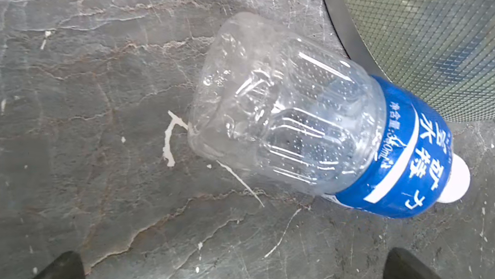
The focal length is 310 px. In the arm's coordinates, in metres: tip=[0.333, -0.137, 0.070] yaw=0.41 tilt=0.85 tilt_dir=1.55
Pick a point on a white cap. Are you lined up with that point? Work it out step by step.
White cap: pixel (458, 184)
Going straight down, the gripper lands at: (178, 246)
Error right in the picture ≈ 0.147 m
Error up in the picture ≈ 0.025 m
Picture right, in the arm's axes = (cos(yaw), sin(yaw)) = (cos(0.41), sin(0.41)) = (0.917, 0.399)
Picture up, in the arm's axes = (-sin(yaw), cos(yaw)) = (-0.399, 0.917)
Move = error right × picture right + error up × picture up = 0.147 × (0.917, 0.399) + 0.025 × (-0.399, 0.917) = (0.125, 0.082) m
New position = tip + move = (0.333, -0.137) + (0.125, 0.082) = (0.458, -0.055) m
Length of the move = √(0.125² + 0.082²) = 0.149 m
Lined up (within 0.02 m)? 0.149 ≥ 0.02, so no
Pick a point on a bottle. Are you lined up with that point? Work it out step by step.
Bottle: pixel (292, 116)
Going straight down, the gripper lands at: (178, 246)
Error right in the picture ≈ 0.033 m
Error up in the picture ≈ 0.051 m
Picture right, in the arm's axes = (cos(yaw), sin(yaw)) = (cos(0.41), sin(0.41)) = (0.917, 0.399)
Picture up, in the arm's axes = (-sin(yaw), cos(yaw)) = (-0.399, 0.917)
Move = error right × picture right + error up × picture up = 0.033 × (0.917, 0.399) + 0.051 × (-0.399, 0.917) = (0.010, 0.060) m
New position = tip + move = (0.333, -0.137) + (0.010, 0.060) = (0.343, -0.077) m
Length of the move = √(0.010² + 0.060²) = 0.061 m
Lined up (within 0.02 m)? 0.061 ≥ 0.02, so no
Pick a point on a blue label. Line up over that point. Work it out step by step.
Blue label: pixel (400, 185)
Going straight down, the gripper lands at: (178, 246)
Error right in the picture ≈ 0.084 m
Error up in the picture ≈ 0.025 m
Picture right, in the arm's axes = (cos(yaw), sin(yaw)) = (cos(0.41), sin(0.41)) = (0.917, 0.399)
Picture up, in the arm's axes = (-sin(yaw), cos(yaw)) = (-0.399, 0.917)
Move = error right × picture right + error up × picture up = 0.084 × (0.917, 0.399) + 0.025 × (-0.399, 0.917) = (0.067, 0.056) m
New position = tip + move = (0.333, -0.137) + (0.067, 0.056) = (0.400, -0.081) m
Length of the move = √(0.067² + 0.056²) = 0.087 m
Already lined up (within 0.02 m)? 0.087 ≥ 0.02, so no
